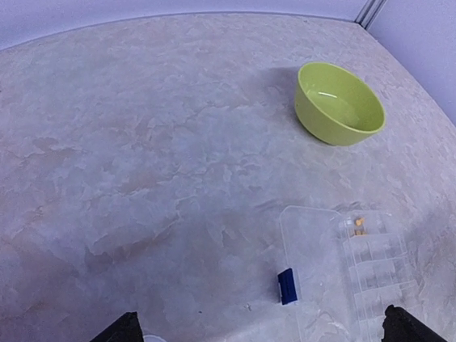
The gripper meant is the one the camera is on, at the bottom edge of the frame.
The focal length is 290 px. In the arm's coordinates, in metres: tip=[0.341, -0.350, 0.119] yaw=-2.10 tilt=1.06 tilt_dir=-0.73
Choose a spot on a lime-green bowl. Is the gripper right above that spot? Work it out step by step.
Lime-green bowl: pixel (336, 106)
Where the gripper would land: (213, 340)
Gap right in the picture ≈ 0.136 m
Gap up in the picture ≈ 0.263 m
Picture right, in the arm's axes = (cos(yaw), sin(yaw)) = (cos(-2.10), sin(-2.10)) = (-0.505, -0.863)
Picture up, in the arm's axes = (-sin(yaw), cos(yaw)) = (0.863, -0.505)
Move = gap right · picture right + gap up · picture up = 0.136 · (-0.505, -0.863) + 0.263 · (0.863, -0.505) = (0.158, -0.250) m
New position = tip + move = (0.341, -0.350) + (0.158, -0.250) = (0.499, -0.600) m
Distance to move = √(0.158² + (-0.250)²) = 0.296 m
Lined up (within 0.02 m)? 0.296 ≥ 0.02, so no
